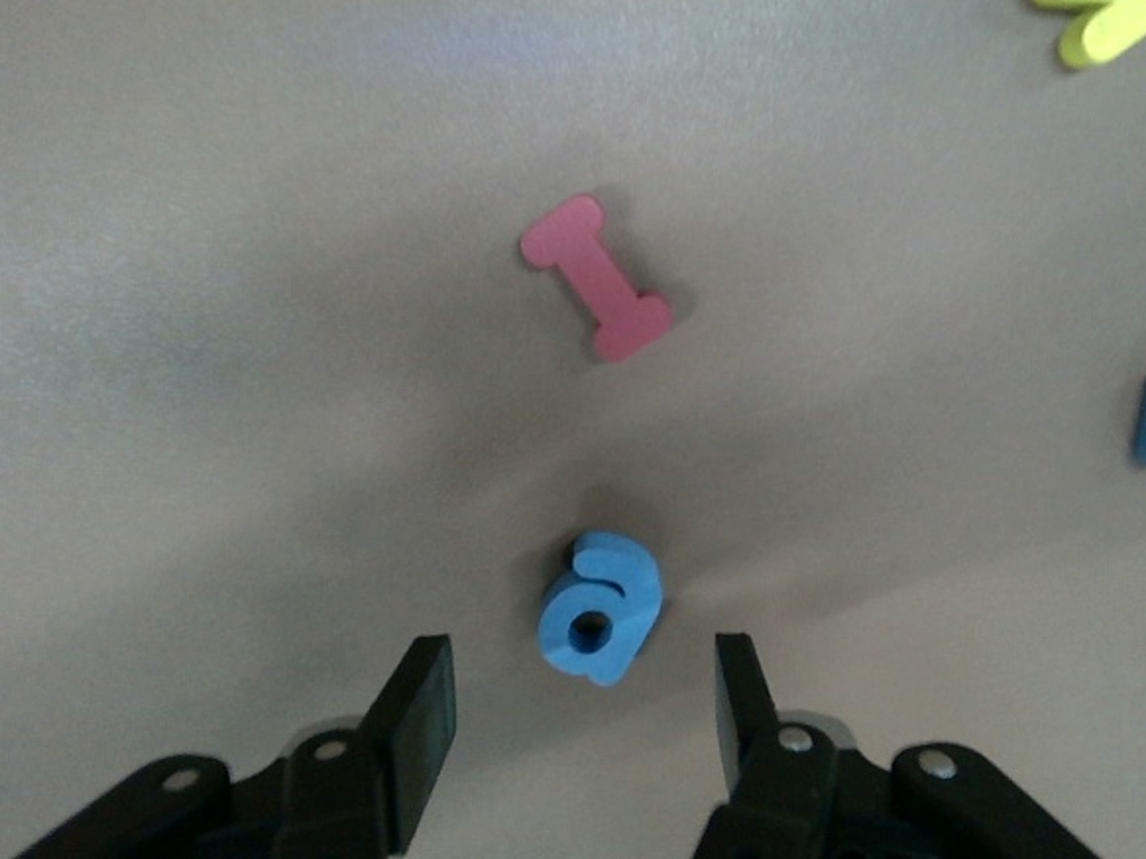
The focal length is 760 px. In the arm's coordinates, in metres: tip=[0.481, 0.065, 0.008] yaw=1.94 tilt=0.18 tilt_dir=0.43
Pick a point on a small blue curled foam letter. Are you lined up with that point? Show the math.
Small blue curled foam letter: at (600, 612)
Going straight down, the gripper lands at: (583, 653)
Gap right in the picture ≈ 0.004 m
Gap up in the picture ≈ 0.007 m
Picture right, in the arm's axes = (cos(yaw), sin(yaw)) = (cos(1.94), sin(1.94)) = (-0.361, 0.933)
Picture up, in the arm's axes = (-sin(yaw), cos(yaw)) = (-0.933, -0.361)
Move = gap right × picture right + gap up × picture up = 0.004 × (-0.361, 0.933) + 0.007 × (-0.933, -0.361) = (-0.008, 0.001) m
Target = tip + move = (0.481, 0.065) + (-0.008, 0.001) = (0.473, 0.066) m
Length of the move = √((-0.008)² + 0.001²) = 0.008 m
Lined up (within 0.02 m)? 0.008 < 0.02, so yes
